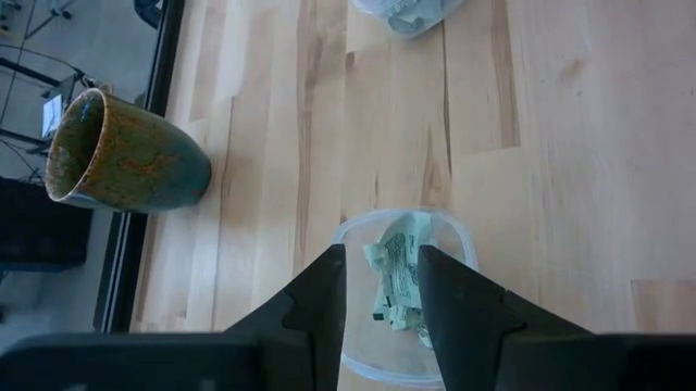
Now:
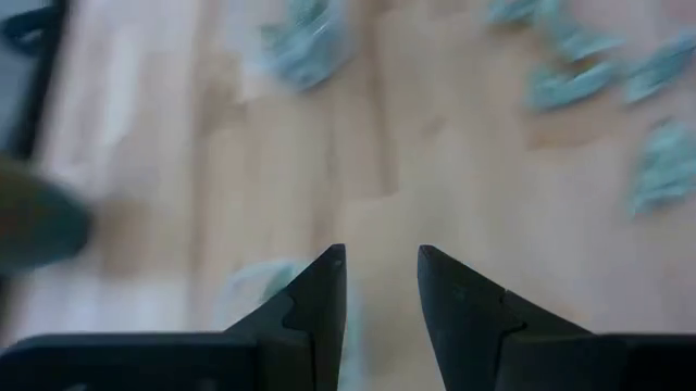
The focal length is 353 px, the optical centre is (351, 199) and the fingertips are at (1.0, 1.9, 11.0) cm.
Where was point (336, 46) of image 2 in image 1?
out of view
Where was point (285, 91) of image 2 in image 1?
[395, 39]
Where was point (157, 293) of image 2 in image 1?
[270, 239]
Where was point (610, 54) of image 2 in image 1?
out of view
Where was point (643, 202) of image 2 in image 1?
out of view
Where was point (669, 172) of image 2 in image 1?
out of view
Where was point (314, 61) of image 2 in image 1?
[427, 4]
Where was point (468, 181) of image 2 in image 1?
[620, 131]
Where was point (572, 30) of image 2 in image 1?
out of view
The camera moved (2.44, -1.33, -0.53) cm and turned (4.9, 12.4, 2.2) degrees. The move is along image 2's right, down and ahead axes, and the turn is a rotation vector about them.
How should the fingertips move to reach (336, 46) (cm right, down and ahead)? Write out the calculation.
Same point in image 1: out of view, so can't triangulate
Estimated depth ≈ 27.6 cm
Right of the camera = (x − centre x) × depth / focal length = (336 − 351) × 27.6 / 353 = -1.2 cm
Down from the camera = (y − centre y) × depth / focal length = (46 − 199) × 27.6 / 353 = -12.0 cm
From the fingertips = (right, down, depth) − fingertips = (-1.2, -12.0, 27.6) − (1.0, 1.9, 11.0) = (-2.2, -13.9, 16.6) cm
Is that point where the fingertips would close? no
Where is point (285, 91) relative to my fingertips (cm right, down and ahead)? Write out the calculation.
Same point in image 1: (395, 39)
Lens distortion: small
Corrected for the turn = (395, 39) rotated by (-4.9, -12.4, -2.2) degrees = (313, 74)
Shift in x = 313 − 285 = 28 px
Pixels from centre = 313 − 351 = -38 px
Depth = (focal length × move right − pixels from centre × move ahead) / shift = (353 × 2.44 − (-38) × (-0.53)) / 28 = (861.32 − 20.14) / 28 = 841.18 / 28 = 30.0 cm
Right of the camera = (x − centre x) × depth / focal length = (285 − 351) × 30.0 / 353 = -5.6 cm
Down from the camera = (y − centre y) × depth / focal length = (91 − 199) × 30.0 / 353 = -9.2 cm
From the fingertips = (right, down, depth) − fingertips = (-5.6, -9.2, 30.0) − (1.0, 1.9, 11.0) = (-6.6, -11.1, 19.0) cm
Is that point where the fingertips would close? no
